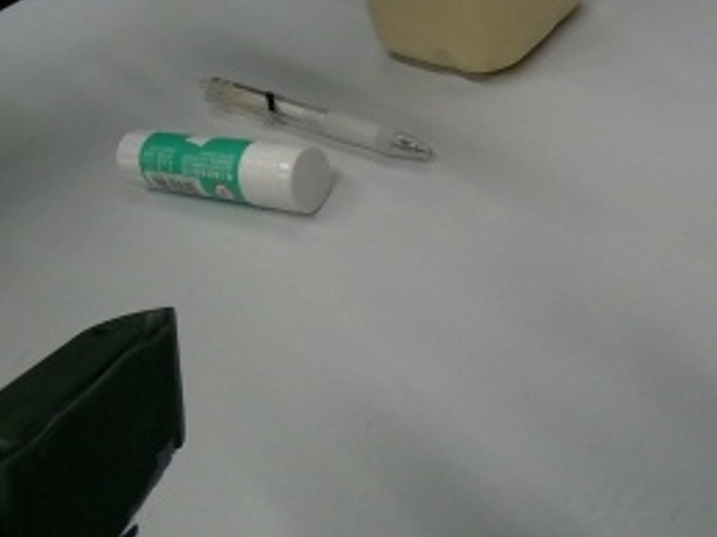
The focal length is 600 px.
Q: Can I get the width of the glue stick? Round it. Tell me briefly.
A: The glue stick is roughly 2 cm across.
Q: Distance, the slim frosted pen at (347, 128) to the glue stick at (250, 173)? Round it. Use a full sentence.
A: The slim frosted pen at (347, 128) and the glue stick at (250, 173) sit about 5 cm from each other.
Q: What is the distance between the camera and the slim frosted pen? Round it. Use a full sentence.
A: The camera sees the slim frosted pen at a depth of 26 cm.
